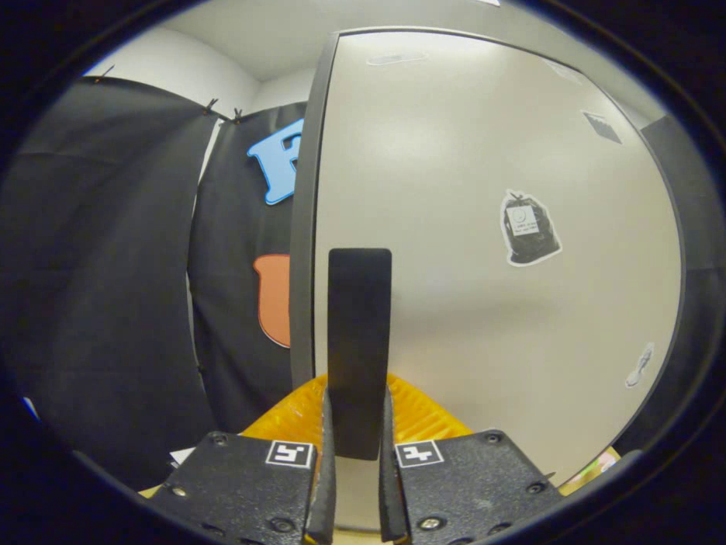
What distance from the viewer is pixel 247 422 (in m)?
0.65

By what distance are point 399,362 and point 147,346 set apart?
0.74 m

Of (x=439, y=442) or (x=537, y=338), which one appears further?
(x=537, y=338)

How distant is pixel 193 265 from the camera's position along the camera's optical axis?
26.86 inches

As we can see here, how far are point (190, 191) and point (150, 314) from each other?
48.3cm

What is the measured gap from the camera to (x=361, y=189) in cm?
16.0

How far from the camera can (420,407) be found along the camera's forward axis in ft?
0.31

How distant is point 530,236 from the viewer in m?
0.13

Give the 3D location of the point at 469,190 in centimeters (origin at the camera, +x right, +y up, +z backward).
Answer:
(6.9, 6.0, -14.3)

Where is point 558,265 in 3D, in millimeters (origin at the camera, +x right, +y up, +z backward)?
(128, 7, -125)

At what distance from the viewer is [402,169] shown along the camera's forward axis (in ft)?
0.51

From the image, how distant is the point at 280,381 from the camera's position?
25.00 inches

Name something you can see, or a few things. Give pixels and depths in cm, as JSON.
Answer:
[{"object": "closed cabinet", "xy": [476, 304], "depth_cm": 13.7}]

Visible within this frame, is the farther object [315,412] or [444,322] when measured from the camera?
[444,322]

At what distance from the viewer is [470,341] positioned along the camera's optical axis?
135 mm

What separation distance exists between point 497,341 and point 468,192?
10.8cm

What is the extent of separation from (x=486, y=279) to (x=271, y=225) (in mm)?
669

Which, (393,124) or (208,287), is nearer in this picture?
(393,124)
